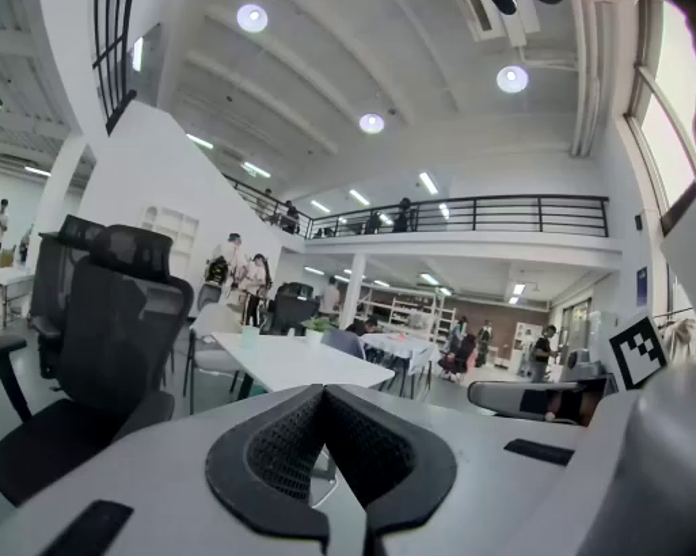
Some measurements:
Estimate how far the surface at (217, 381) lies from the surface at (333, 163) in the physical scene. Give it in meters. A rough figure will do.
6.9 metres
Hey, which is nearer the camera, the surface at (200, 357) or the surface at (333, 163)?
The surface at (200, 357)
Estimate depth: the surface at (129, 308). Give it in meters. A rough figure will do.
0.5 metres
